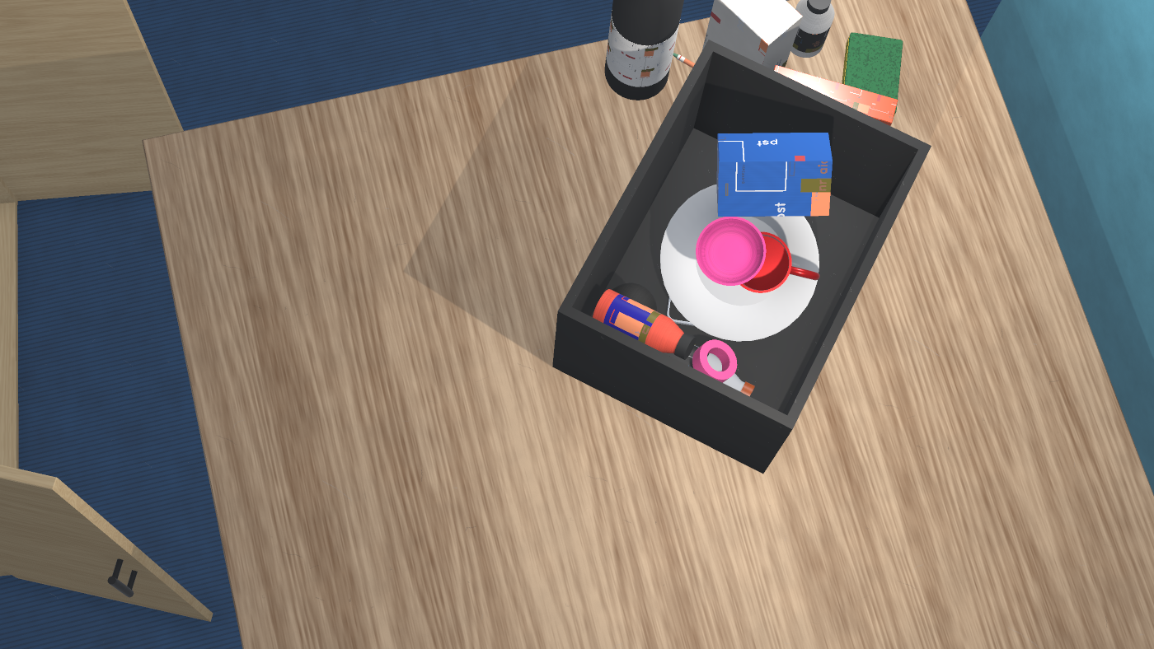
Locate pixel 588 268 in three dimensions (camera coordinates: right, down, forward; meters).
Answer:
(0.013, -0.066, 1.890)

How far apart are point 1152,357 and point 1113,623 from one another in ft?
1.430

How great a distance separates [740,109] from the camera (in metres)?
2.082

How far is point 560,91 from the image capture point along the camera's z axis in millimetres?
2204

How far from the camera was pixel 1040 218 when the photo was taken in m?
2.174

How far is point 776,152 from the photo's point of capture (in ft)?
6.292

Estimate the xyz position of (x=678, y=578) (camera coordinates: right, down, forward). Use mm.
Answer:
(125, 313, 2000)

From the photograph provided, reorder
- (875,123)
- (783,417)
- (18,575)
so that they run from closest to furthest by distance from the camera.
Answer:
1. (783,417)
2. (875,123)
3. (18,575)

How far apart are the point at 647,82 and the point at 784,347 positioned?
39.6cm

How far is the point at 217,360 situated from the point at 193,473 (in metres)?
0.710

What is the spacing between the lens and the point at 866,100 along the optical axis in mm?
2118

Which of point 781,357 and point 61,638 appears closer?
point 781,357

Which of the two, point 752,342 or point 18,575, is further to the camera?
point 18,575

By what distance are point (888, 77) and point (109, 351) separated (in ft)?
4.610

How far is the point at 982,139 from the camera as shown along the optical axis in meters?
2.208

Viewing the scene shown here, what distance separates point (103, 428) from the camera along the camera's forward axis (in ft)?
8.977

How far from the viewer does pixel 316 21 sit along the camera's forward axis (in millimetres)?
2997

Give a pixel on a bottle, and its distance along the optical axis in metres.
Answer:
(813, 26), 2.159 metres
